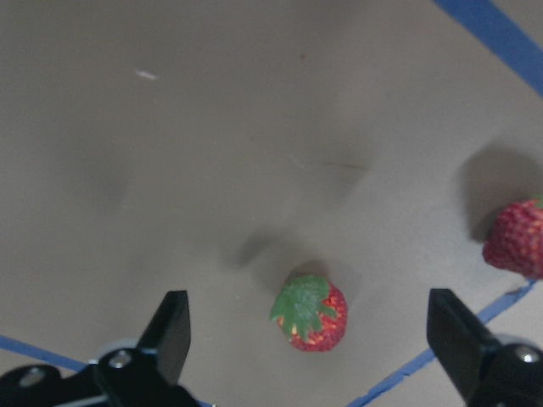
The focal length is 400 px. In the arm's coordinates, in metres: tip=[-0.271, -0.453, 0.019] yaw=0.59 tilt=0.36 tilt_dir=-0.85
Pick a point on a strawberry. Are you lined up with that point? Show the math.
Strawberry: pixel (310, 307)
Going straight down, the gripper lands at: (306, 296)
Error right in the image ≈ 0.001 m
Error up in the image ≈ -0.003 m
Image right, in the arm's axes = (cos(yaw), sin(yaw)) = (cos(0.59), sin(0.59)) = (0.831, 0.556)
Image up, in the arm's axes = (-sin(yaw), cos(yaw)) = (-0.556, 0.831)
Move = error right × image right + error up × image up = 0.001 × (0.831, 0.556) + (-0.003) × (-0.556, 0.831) = (0.002, -0.002) m
Goal = tip + move = (-0.271, -0.453) + (0.002, -0.002) = (-0.269, -0.455) m
Distance to move = √(0.002² + (-0.002)²) = 0.003 m
Lined up (within 0.02 m)? 0.003 < 0.02, so yes
